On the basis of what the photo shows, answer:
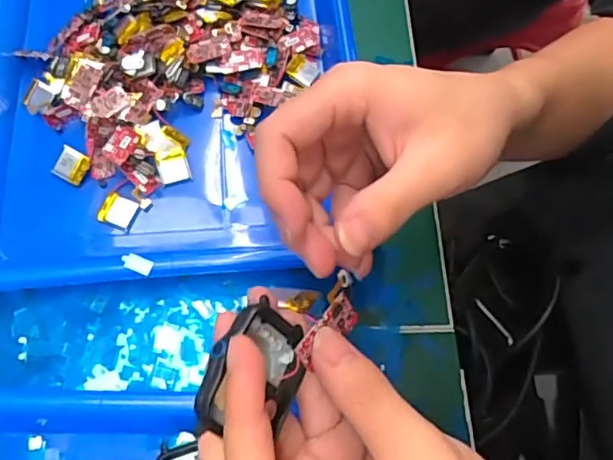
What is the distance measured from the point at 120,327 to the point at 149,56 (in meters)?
0.176

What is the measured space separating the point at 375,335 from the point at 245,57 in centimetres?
20.3

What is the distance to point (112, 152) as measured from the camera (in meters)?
0.328

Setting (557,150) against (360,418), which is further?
(557,150)

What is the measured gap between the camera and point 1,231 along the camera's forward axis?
33.7cm

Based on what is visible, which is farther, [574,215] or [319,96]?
[574,215]

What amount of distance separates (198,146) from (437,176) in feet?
0.629

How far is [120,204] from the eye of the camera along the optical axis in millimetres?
340

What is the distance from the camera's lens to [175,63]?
1.184ft

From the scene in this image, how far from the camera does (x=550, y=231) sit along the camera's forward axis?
38.7cm

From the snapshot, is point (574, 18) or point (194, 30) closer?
point (194, 30)

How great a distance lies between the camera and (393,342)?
13.27 inches

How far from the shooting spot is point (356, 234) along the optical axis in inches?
8.27

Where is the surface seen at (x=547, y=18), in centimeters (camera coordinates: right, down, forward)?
(36.5, -32.2, 80.5)

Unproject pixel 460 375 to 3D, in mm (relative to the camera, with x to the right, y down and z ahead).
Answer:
(91, 85, 336)

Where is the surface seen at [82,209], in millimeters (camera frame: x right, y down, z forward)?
(-142, -14, 344)

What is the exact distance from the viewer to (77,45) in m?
0.357

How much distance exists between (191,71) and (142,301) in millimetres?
158

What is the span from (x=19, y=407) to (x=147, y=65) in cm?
21.7

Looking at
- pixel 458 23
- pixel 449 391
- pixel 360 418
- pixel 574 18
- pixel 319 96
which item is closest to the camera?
pixel 360 418

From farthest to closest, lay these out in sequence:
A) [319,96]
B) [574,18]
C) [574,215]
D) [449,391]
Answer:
[574,18] > [574,215] > [449,391] > [319,96]

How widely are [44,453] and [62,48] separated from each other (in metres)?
0.247

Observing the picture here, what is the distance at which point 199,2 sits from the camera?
15.14 inches
